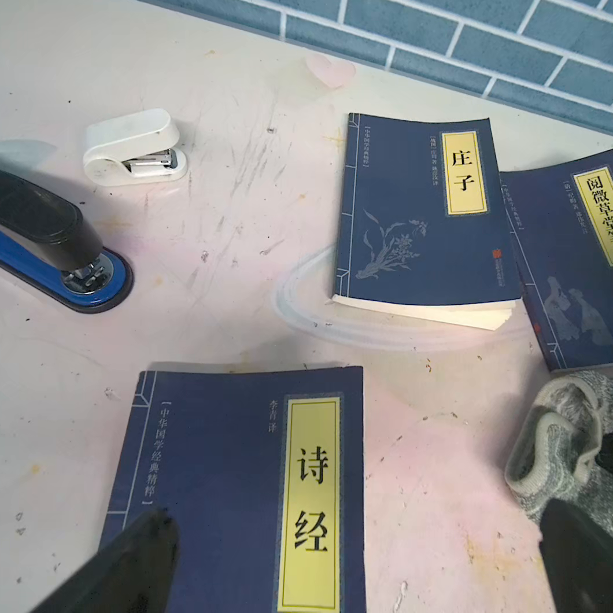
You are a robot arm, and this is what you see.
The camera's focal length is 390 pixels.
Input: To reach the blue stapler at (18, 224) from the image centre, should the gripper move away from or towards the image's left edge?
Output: towards
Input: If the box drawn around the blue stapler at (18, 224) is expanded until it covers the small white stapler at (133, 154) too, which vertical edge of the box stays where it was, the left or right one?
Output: left
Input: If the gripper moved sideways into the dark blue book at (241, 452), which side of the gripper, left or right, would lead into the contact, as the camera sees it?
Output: left
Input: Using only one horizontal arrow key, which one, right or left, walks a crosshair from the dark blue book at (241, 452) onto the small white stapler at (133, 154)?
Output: left
